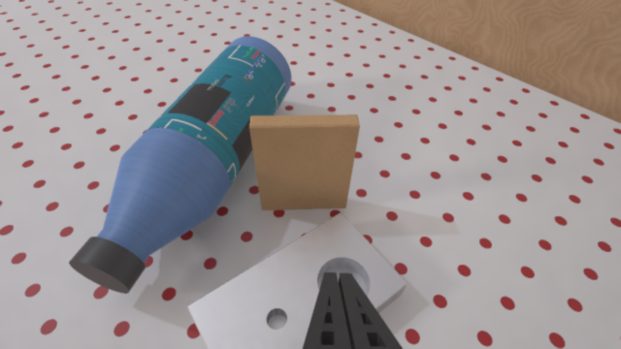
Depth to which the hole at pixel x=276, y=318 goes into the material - 0.9 cm
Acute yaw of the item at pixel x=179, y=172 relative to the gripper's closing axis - 74 deg
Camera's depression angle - 49 deg
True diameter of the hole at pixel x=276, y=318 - 1.0 cm
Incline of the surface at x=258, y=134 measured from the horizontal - 90 deg
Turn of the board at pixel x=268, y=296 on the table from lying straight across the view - 36 deg
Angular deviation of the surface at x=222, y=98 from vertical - 67 deg
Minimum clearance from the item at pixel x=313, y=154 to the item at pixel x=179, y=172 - 1.4 cm
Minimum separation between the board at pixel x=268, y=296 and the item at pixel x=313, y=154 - 1.3 cm
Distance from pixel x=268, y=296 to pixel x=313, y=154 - 7.7 cm
